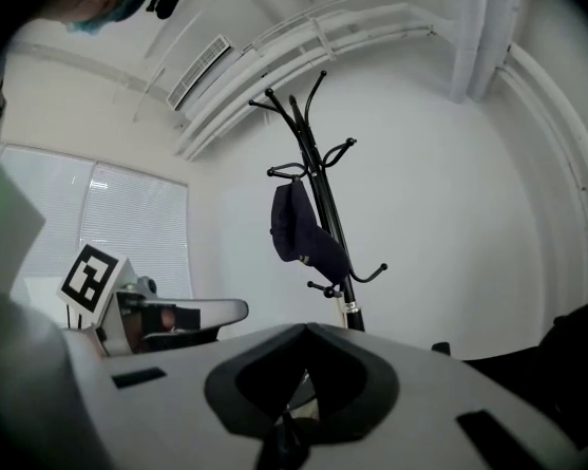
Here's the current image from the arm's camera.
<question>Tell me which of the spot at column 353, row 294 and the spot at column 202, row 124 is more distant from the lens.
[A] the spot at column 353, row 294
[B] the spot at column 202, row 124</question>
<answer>[B] the spot at column 202, row 124</answer>
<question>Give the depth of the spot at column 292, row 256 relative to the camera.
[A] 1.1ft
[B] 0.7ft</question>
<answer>[A] 1.1ft</answer>
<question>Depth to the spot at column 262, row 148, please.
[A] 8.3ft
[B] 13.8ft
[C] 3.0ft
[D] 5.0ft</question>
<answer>[D] 5.0ft</answer>
